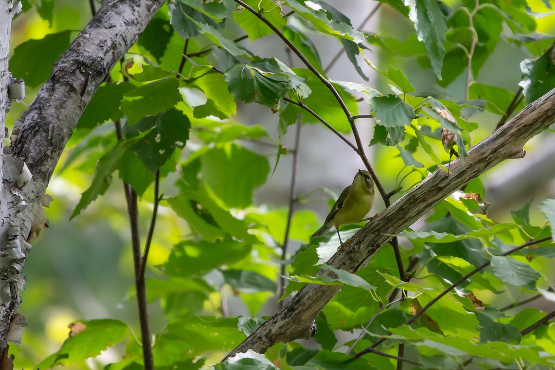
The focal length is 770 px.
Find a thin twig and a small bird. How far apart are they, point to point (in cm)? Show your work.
Thin twig: pixel (291, 212), depth ≈ 117.8 cm
Small bird: pixel (350, 204), depth ≈ 110.1 cm
Gap in the image plane ≈ 8.5 cm
Depth gap = 117.8 - 110.1 = 7.7 cm
Total distance = sqrt(gap in the image plane^2 + depth gap^2) = sqrt(8.5^2 + 7.7^2) = 11.5 cm
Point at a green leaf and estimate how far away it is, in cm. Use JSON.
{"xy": [203, 256], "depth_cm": 110.3}
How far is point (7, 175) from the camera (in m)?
0.724
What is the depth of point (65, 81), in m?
0.761
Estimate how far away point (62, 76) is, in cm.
76.1
